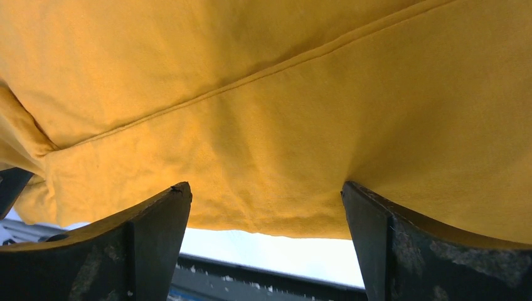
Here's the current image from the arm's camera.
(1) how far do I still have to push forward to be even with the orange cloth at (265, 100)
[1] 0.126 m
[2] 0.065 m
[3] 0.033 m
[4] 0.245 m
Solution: [3]
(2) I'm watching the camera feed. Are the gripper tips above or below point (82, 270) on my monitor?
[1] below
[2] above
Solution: [2]
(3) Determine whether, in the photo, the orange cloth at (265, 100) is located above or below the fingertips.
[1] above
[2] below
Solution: [1]
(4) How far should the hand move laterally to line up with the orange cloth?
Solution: left 0.001 m
